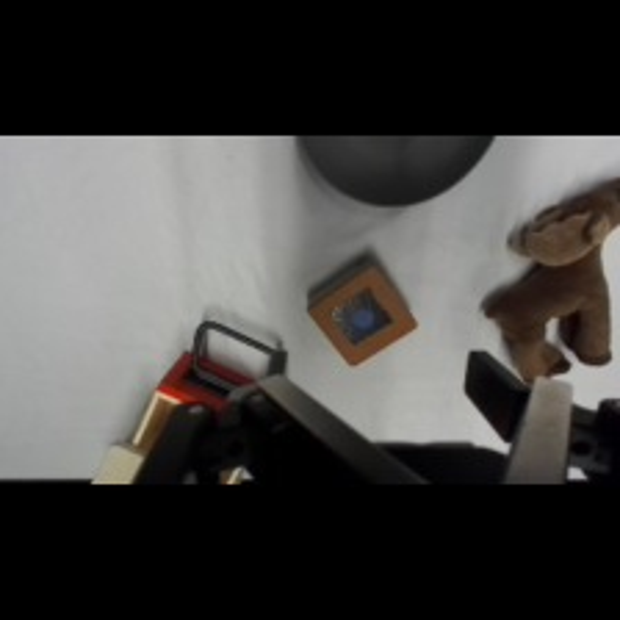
1. camera to the spot at pixel (527, 272) distance pls
36.9 cm
2. Give the depth of the deer at (560, 283) relative to the camera.
33.1 cm
3. Please tell me the depth of the bowl at (394, 167) as seen from the camera.
32.6 cm
